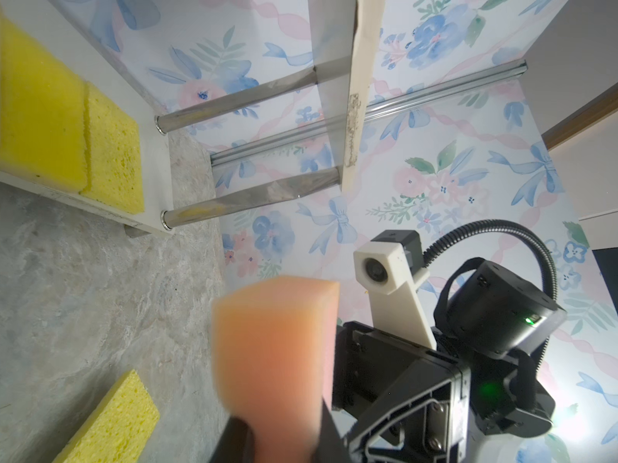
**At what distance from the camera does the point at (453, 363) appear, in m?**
0.190m

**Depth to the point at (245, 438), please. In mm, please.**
61mm

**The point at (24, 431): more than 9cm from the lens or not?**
yes

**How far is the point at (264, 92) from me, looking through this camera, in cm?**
40.6cm

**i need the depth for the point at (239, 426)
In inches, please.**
2.5in

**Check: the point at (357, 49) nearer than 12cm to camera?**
no

